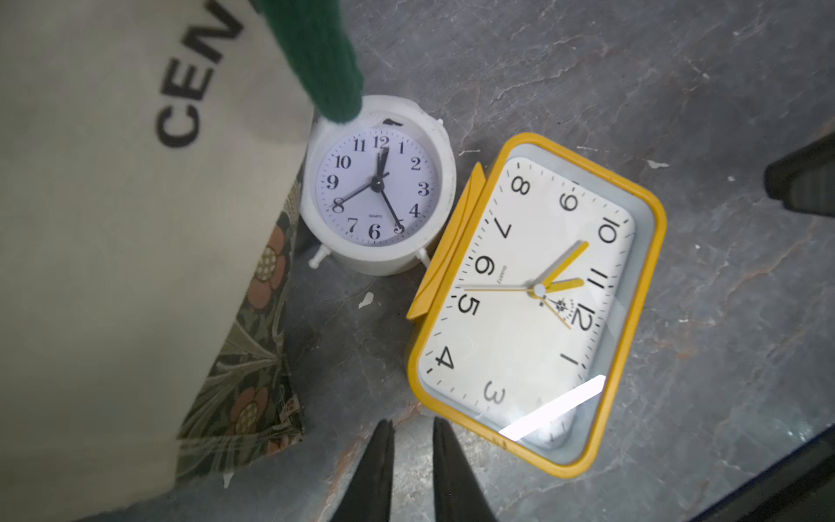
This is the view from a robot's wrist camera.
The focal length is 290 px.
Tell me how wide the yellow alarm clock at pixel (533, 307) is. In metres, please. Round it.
Approx. 0.10 m
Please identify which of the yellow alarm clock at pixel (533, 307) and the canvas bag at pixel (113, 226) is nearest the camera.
The canvas bag
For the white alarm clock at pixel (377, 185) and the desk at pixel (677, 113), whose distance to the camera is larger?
The desk
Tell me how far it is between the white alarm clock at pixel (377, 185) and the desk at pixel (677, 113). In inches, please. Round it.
Approx. 9 in
